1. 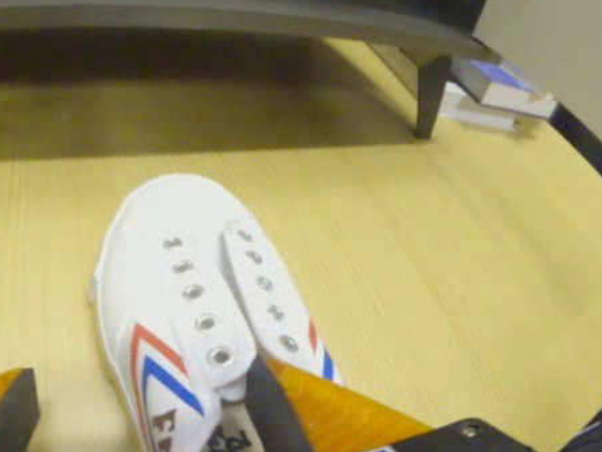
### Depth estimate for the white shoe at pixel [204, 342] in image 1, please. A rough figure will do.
roughly 155 mm

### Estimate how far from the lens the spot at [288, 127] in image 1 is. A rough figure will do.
roughly 369 mm

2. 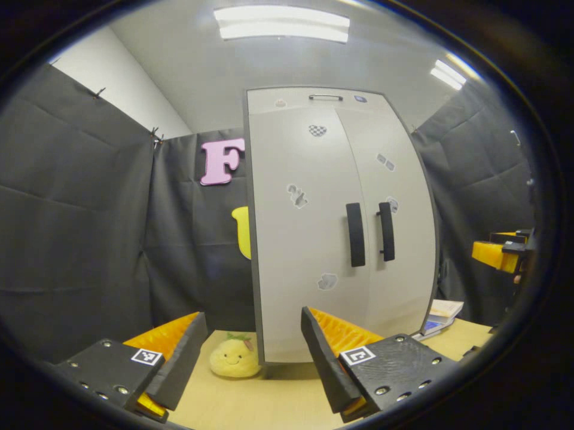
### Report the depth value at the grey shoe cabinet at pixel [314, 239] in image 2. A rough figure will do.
roughly 414 mm

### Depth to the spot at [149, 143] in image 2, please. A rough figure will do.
roughly 962 mm

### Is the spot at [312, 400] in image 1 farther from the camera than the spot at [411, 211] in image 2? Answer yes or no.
no

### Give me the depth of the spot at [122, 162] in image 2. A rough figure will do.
roughly 711 mm

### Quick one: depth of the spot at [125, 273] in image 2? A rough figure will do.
roughly 630 mm

